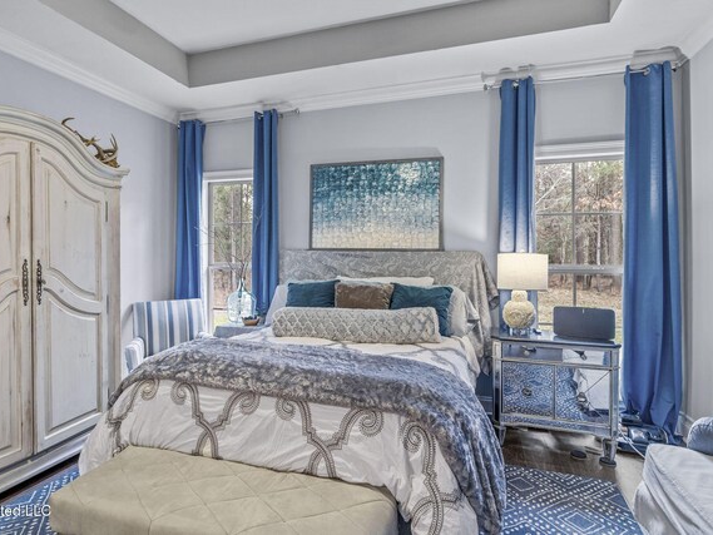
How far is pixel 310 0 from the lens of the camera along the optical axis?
283 centimetres

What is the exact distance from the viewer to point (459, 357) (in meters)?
2.46

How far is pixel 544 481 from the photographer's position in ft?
8.12

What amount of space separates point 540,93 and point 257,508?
10.7 ft

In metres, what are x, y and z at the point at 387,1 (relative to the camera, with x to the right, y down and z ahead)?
(0.20, -1.71, 2.88)

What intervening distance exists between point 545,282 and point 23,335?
308 centimetres

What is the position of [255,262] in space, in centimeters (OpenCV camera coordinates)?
(-90, -4, 393)

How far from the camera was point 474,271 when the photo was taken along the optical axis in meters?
3.37

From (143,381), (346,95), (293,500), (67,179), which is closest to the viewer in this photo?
(293,500)

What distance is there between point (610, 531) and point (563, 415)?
2.68ft

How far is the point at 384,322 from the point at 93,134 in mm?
2658

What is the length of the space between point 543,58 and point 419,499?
117 inches

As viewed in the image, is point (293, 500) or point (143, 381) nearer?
point (293, 500)

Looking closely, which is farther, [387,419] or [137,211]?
[137,211]

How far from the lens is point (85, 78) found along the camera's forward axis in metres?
3.24

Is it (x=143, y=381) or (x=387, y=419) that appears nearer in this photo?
(x=387, y=419)

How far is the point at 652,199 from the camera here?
3033mm

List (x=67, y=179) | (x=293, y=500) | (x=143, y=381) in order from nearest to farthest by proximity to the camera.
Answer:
(x=293, y=500) → (x=143, y=381) → (x=67, y=179)

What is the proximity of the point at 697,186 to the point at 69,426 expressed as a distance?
415cm

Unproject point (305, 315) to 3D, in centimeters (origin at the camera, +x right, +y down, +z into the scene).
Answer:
(-33, 31, 288)

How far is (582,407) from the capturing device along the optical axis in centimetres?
277

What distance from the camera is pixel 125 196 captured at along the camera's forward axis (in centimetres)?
367

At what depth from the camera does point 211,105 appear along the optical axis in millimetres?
4037
